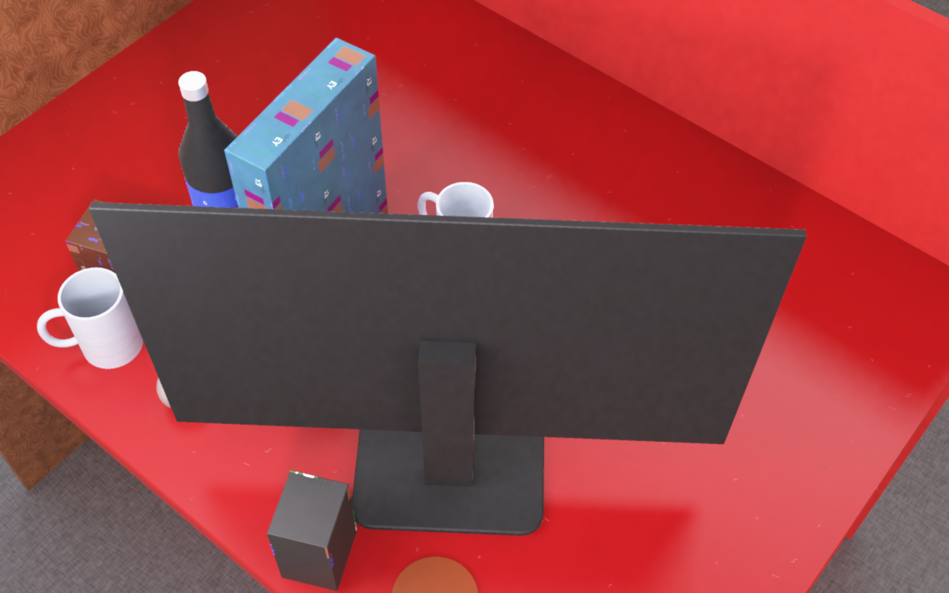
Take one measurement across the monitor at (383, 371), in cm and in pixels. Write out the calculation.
True size ~ 60.8 cm
Edge pixels: (153, 363), (747, 385)
Apparent size = sqrt((747 - 153)**2 + (385 - 363)**2) = 594 px
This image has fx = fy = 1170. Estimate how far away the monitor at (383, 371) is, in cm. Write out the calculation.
Distance = focal length * true size / apparent size = 1170 * 60.8 / 594 = 119.8 cm
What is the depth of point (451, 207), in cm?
150.9
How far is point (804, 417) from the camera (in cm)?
141.7
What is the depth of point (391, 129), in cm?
167.9
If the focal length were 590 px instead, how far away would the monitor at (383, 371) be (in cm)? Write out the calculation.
Distance = focal length * true size / apparent size = 590 * 60.8 / 594 = 60.4 cm
